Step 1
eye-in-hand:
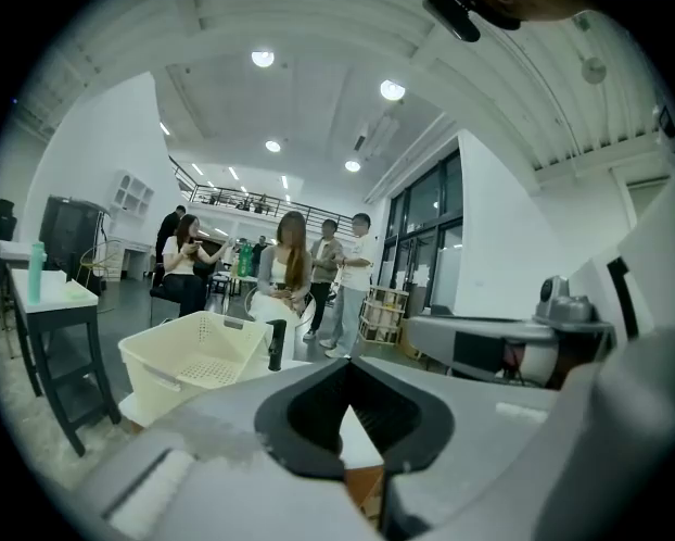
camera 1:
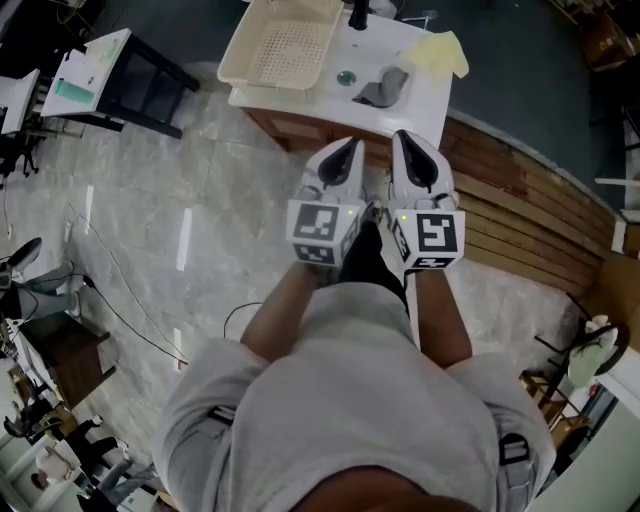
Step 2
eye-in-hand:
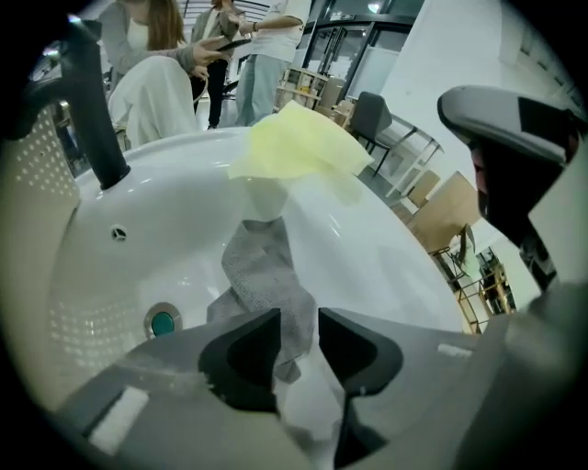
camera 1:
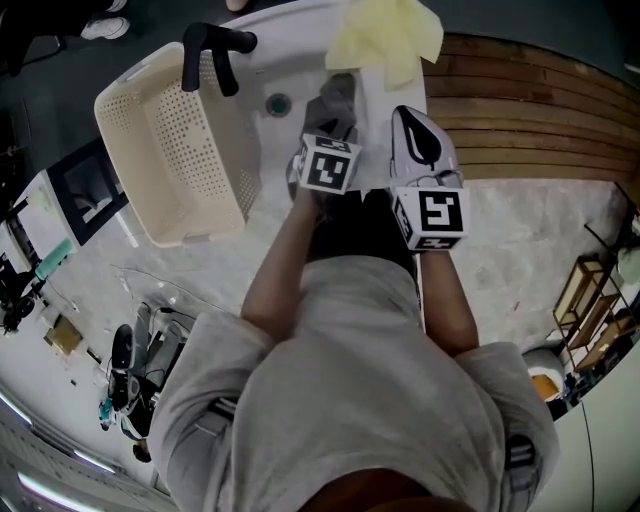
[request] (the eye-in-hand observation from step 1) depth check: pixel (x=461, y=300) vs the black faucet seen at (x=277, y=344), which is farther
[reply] pixel (x=461, y=300)
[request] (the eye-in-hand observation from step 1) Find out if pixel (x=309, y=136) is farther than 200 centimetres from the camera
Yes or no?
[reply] yes
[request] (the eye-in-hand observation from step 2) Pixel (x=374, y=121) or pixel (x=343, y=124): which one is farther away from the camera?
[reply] pixel (x=343, y=124)
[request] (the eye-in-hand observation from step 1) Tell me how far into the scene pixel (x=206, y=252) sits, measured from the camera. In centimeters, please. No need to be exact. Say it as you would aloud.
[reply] one hundred fifty-one centimetres
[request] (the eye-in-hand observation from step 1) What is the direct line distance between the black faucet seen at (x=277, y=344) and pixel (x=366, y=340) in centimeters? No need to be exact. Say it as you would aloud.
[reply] two hundred fifteen centimetres
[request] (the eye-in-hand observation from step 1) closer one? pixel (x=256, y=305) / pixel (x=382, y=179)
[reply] pixel (x=256, y=305)
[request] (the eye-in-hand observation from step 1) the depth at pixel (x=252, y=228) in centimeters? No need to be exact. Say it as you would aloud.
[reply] five hundred fifty-eight centimetres
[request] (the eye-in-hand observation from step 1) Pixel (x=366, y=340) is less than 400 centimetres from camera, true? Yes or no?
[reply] yes
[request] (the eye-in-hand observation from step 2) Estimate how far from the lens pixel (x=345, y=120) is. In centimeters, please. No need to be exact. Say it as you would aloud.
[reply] one hundred thirty-eight centimetres
